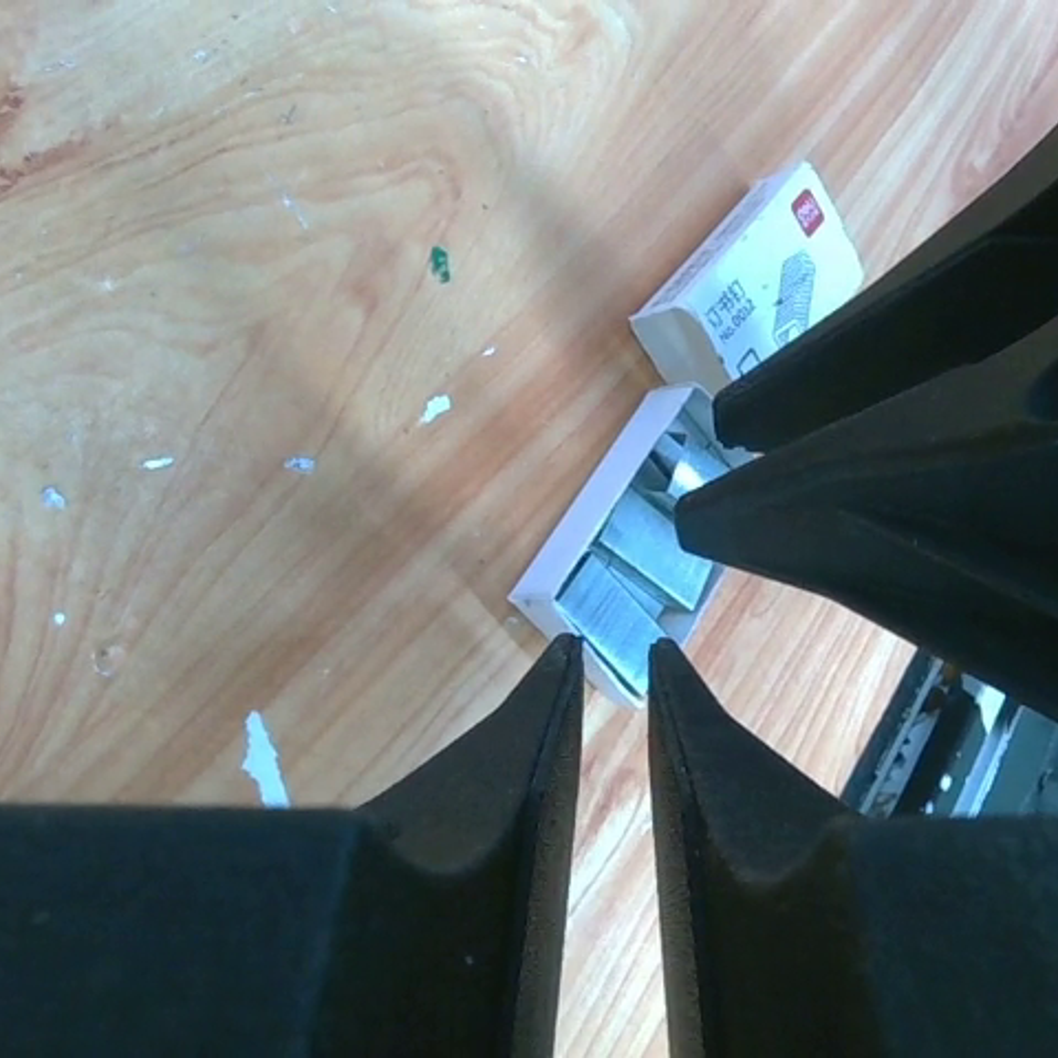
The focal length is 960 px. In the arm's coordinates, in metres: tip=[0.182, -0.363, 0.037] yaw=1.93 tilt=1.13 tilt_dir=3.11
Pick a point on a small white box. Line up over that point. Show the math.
Small white box: pixel (772, 274)
Where the gripper would land: (506, 654)
Offset right in the image ≈ 0.048 m
Offset up in the image ≈ 0.079 m
Image right, in the arm's axes = (cos(yaw), sin(yaw)) = (cos(1.93), sin(1.93)) = (-0.352, 0.936)
Image up, in the arm's axes = (-sin(yaw), cos(yaw)) = (-0.936, -0.352)
Move = offset right × image right + offset up × image up = 0.048 × (-0.352, 0.936) + 0.079 × (-0.936, -0.352) = (-0.091, 0.017) m
Goal = tip + move = (0.182, -0.363) + (-0.091, 0.017) = (0.091, -0.346) m
Length of the move = √((-0.091)² + 0.017²) = 0.093 m
Lined up to begin with (within 0.02 m)? 0.093 ≥ 0.02, so no
